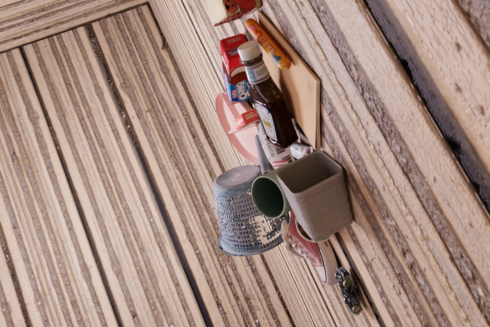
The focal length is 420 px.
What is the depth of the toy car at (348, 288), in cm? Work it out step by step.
Endpoints: (341, 266), (358, 314)
Actual span ≈ 10.4 cm
Span in pixels = √((358 - 341)² + (314 - 266)²) = 51 px
Distance = focal length × actual span / span in pixels = 420 × 10.4 / 51 = 85.6 cm
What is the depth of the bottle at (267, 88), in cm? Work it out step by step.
Endpoints: (244, 43), (287, 147)
Actual span ≈ 20.1 cm
Span in pixels = √((287 - 244)² + (147 - 43)²) = 113 px
Distance = focal length × actual span / span in pixels = 420 × 20.1 / 113 = 74.7 cm
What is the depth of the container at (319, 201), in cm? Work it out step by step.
Endpoints: (302, 157), (337, 232)
Actual span ≈ 13.7 cm
Span in pixels = √((337 - 302)² + (232 - 157)²) = 83 px
Distance = focal length × actual span / span in pixels = 420 × 13.7 / 83 = 69.3 cm
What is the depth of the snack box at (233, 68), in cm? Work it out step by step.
Endpoints: (232, 36), (239, 102)
Actual span ≈ 15.3 cm
Span in pixels = √((239 - 232)² + (102 - 36)²) = 66 px
Distance = focal length × actual span / span in pixels = 420 × 15.3 / 66 = 97.4 cm
